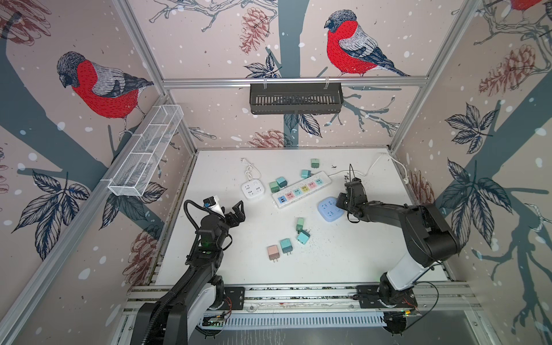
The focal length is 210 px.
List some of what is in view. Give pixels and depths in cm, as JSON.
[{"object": "pink plug adapter", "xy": [273, 253], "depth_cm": 83.3}, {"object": "white mesh shelf", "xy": [126, 182], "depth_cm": 70.1}, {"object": "teal plug adapter", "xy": [282, 182], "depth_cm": 105.5}, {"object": "black wire basket", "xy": [272, 99], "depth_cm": 107.9}, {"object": "teal plug adapter by strip", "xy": [305, 174], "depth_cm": 109.0}, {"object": "teal plug adapter front", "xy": [287, 247], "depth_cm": 84.2}]
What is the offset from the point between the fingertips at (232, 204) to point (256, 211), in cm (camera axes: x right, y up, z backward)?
8.4, -5.3, -11.1
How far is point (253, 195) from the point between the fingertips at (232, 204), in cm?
15.5
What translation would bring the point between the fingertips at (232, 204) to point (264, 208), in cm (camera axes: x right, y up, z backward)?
11.9, -3.9, -12.1
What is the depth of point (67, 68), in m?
0.564
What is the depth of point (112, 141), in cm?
71.0
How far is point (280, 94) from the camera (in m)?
0.961
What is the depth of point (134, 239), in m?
0.803
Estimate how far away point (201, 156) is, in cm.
121.6
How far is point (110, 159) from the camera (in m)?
0.704
